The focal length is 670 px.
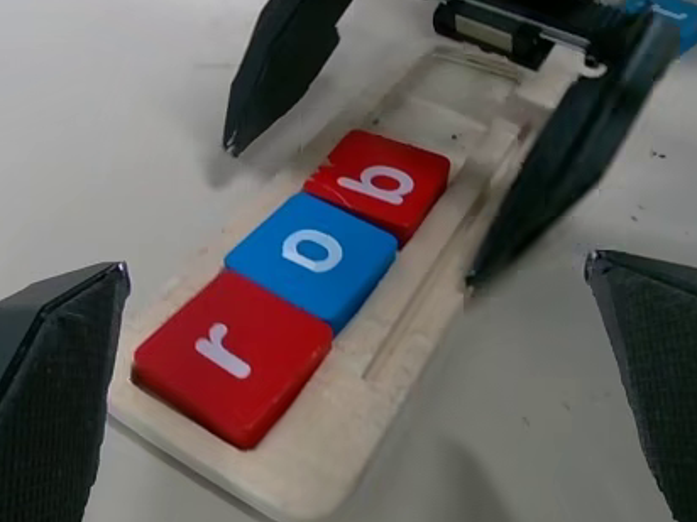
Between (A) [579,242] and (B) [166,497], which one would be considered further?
(A) [579,242]

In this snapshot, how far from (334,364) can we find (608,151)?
0.263 feet

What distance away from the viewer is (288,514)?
0.396ft

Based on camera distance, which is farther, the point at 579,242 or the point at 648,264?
the point at 579,242

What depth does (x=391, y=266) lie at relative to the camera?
0.164 metres

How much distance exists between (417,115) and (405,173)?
4.0 cm

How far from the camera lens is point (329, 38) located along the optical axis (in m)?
0.205

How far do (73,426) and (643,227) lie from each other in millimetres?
155

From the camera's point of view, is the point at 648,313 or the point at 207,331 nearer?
the point at 648,313

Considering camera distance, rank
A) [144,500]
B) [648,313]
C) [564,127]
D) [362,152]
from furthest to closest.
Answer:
[362,152]
[564,127]
[144,500]
[648,313]

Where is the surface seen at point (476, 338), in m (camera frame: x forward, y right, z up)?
(0.154, 0.029, -0.017)

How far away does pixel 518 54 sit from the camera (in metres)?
0.190

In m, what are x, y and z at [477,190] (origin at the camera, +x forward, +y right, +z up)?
(0.188, 0.035, 0.020)

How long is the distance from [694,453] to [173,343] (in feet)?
0.316

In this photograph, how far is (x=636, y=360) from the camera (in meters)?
0.092

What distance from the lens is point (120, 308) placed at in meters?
0.102

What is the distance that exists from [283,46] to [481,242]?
0.253 ft

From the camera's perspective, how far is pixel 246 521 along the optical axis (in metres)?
0.121

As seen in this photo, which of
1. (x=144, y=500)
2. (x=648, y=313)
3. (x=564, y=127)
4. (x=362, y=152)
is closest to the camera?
(x=648, y=313)

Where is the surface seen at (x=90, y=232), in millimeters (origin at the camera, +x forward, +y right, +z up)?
(172, -68, 8)

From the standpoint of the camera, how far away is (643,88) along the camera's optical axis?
159 mm

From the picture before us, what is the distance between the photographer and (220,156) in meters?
0.198

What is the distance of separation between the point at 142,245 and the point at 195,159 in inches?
1.47
